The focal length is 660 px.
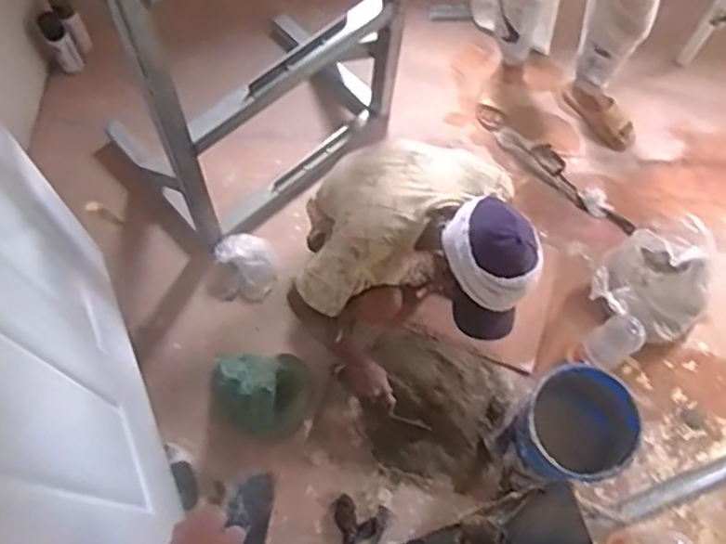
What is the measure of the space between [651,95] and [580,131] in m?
0.292

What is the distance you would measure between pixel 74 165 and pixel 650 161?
1.725 meters

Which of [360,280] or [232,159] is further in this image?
[232,159]

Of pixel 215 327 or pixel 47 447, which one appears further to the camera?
pixel 215 327

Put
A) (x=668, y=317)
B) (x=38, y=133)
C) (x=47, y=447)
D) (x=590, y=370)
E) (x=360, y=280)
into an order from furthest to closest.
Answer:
(x=38, y=133) > (x=668, y=317) > (x=590, y=370) > (x=360, y=280) > (x=47, y=447)

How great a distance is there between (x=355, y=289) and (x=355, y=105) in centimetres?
75.3

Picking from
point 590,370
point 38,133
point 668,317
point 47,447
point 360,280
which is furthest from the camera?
point 38,133

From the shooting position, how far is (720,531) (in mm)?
1656

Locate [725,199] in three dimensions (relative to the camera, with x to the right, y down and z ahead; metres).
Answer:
(1.137, -0.229, 2.083)

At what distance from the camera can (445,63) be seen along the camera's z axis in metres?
2.119

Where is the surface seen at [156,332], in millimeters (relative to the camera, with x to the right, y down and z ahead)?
(-562, 166, 1807)

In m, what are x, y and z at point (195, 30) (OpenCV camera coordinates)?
(-0.559, -0.808, 2.217)

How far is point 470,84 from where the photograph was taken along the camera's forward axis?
2.105 meters

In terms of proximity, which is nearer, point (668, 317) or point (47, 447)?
point (47, 447)

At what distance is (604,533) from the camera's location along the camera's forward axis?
157.0 centimetres

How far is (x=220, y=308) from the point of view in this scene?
1822 millimetres

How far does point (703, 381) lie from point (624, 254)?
0.418m

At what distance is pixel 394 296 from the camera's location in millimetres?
1488

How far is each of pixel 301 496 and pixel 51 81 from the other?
1.435m

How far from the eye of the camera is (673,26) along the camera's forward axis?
1999 millimetres

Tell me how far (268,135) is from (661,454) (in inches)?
53.97

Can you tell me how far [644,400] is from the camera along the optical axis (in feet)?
5.850

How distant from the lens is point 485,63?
209.8 centimetres
